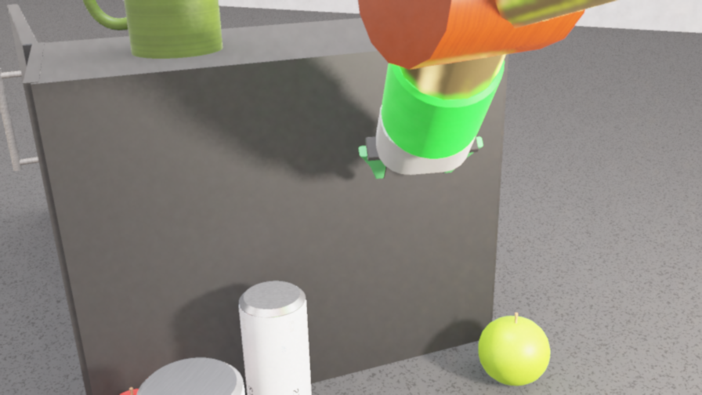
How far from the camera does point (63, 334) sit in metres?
0.76

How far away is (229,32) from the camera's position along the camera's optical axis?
26.91 inches

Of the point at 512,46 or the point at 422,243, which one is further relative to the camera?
the point at 422,243

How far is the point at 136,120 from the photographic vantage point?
20.52 inches

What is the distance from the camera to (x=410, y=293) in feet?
2.20

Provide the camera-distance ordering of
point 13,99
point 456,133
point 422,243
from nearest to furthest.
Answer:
point 456,133
point 422,243
point 13,99

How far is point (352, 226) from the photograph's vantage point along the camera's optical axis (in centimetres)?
62.1

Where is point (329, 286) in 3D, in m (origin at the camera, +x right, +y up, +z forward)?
(-0.020, -0.081, 0.634)

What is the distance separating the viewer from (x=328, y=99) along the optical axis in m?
0.57

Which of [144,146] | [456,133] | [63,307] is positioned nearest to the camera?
[456,133]

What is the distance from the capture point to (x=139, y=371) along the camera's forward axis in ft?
1.95

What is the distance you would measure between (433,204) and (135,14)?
0.998ft

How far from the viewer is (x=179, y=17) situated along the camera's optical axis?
1.814 feet

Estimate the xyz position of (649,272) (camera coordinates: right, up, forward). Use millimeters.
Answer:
(363, -91, 851)

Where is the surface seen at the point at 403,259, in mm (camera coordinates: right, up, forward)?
(49, -58, 654)

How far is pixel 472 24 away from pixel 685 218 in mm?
801

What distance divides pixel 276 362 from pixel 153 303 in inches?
4.61

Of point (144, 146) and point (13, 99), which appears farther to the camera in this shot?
point (13, 99)

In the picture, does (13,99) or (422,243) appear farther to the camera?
(13,99)

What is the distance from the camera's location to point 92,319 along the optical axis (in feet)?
1.85

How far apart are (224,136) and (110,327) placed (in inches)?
7.21

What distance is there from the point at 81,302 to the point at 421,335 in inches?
12.67

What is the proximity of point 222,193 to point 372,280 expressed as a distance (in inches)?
6.66
